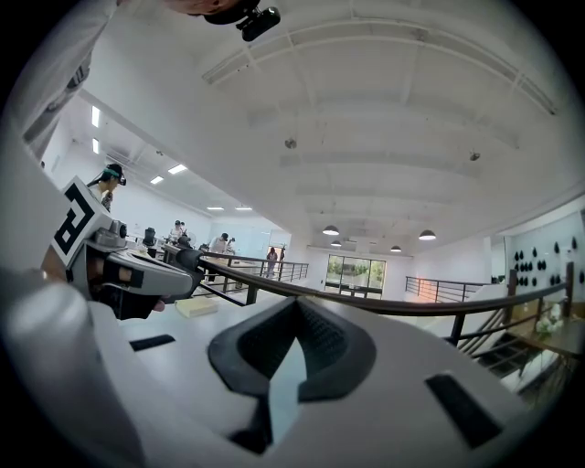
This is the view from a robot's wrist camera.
**Determine whether the point at (423, 224) is located at a distance greater than 10 m from the camera.**
no

**Find the depth of the point at (369, 214). Give it in m. Number only.**
5.11

**Work out how far the point at (337, 149) is from the camera's viewpoint. Give it in m. Number only.**
2.80

